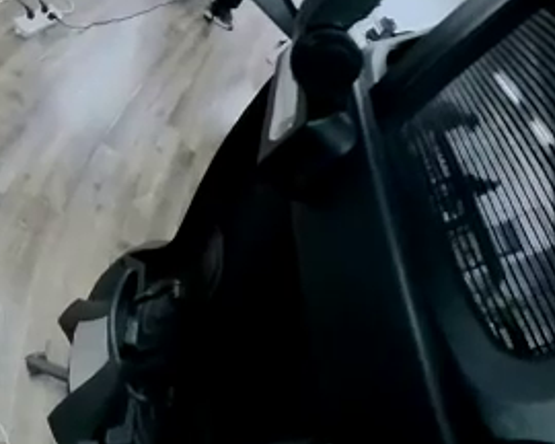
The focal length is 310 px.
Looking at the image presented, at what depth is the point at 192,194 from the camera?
148.8 centimetres

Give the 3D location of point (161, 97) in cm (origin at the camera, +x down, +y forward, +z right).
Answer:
(-60.9, 162.0, -59.3)

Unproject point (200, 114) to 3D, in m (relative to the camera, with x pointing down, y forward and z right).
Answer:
(-0.579, 1.793, -0.432)

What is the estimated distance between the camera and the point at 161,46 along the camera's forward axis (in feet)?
5.777

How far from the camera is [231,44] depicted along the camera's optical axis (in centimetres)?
237.5

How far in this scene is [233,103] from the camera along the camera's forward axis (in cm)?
207.7

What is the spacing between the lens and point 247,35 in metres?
2.640

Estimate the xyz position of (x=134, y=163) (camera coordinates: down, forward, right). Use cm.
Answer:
(-24.2, 134.4, -58.4)

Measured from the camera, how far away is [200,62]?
198.7 centimetres

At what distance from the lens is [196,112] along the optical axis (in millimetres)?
1770

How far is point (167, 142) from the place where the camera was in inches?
59.98

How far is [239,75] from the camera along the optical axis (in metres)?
2.292
